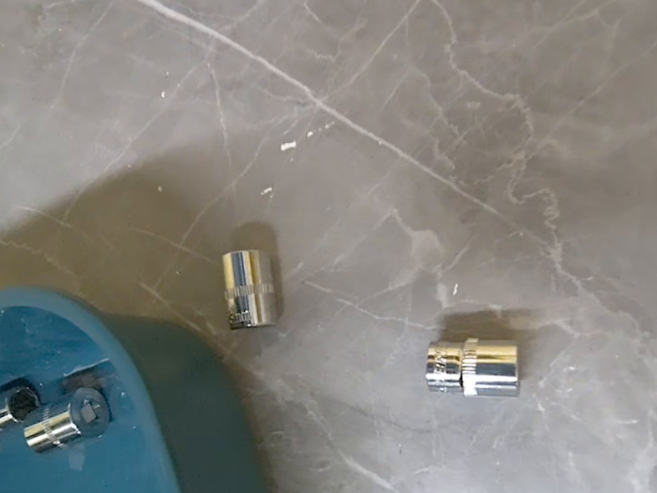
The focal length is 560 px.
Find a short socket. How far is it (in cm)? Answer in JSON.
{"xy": [471, 367], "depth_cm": 17.7}
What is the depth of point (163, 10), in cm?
22.8
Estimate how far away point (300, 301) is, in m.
0.21
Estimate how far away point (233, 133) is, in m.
0.22
